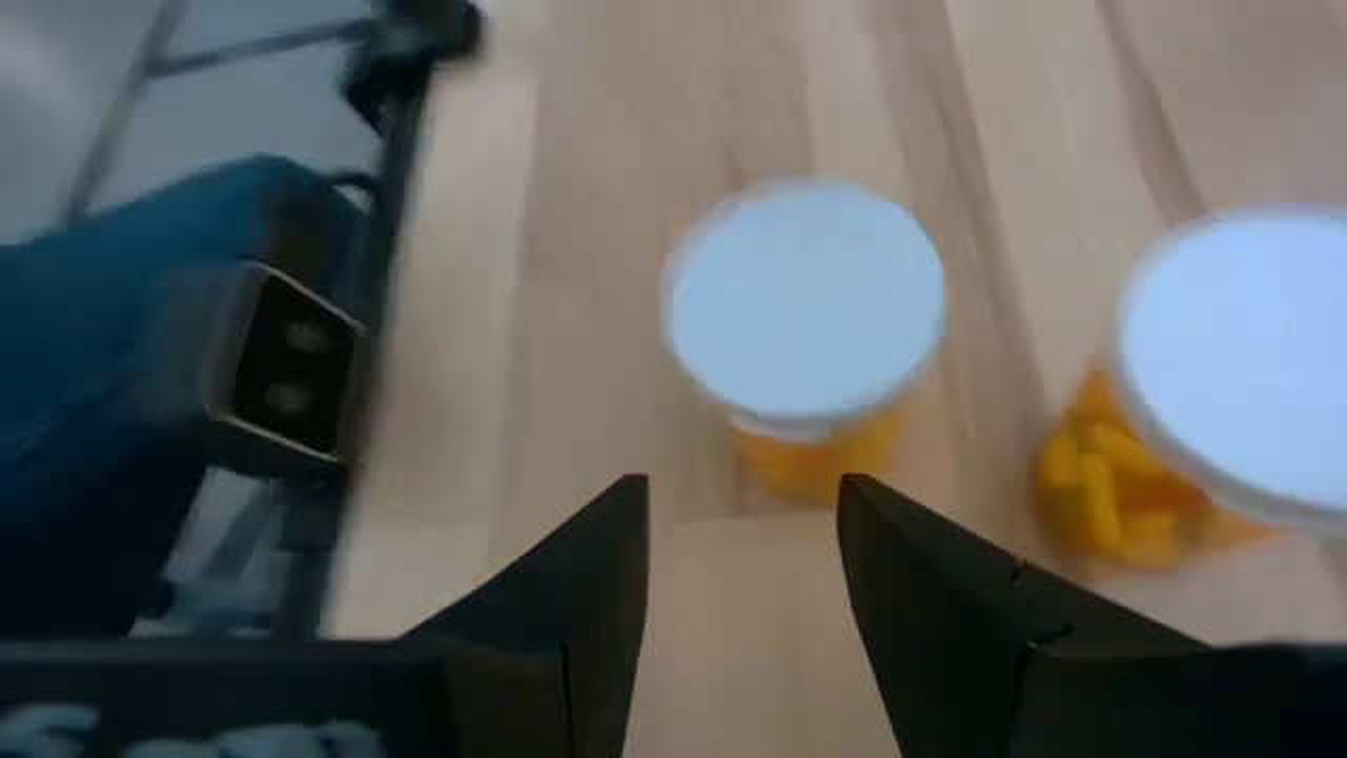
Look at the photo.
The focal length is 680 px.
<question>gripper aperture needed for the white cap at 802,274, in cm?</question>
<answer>Approx. 4.5 cm</answer>
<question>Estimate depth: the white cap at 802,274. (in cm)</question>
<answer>Approx. 11.5 cm</answer>
